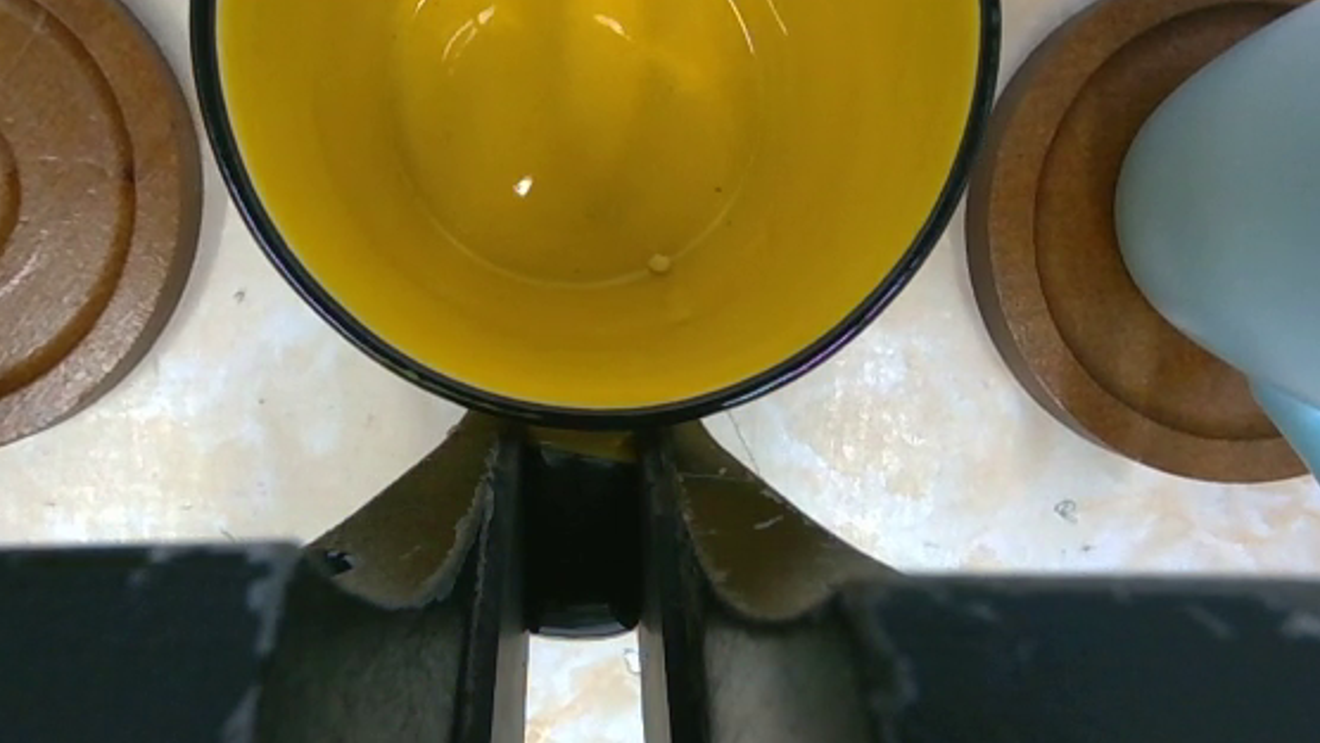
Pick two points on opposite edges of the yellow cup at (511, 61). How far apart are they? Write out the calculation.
True size ≈ 8.8 cm
Opposite edges: (195, 61), (995, 61)
Size in the image = 995 - 195 = 800 px
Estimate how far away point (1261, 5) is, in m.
0.190
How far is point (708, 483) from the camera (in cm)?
9.6
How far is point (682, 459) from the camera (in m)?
0.103
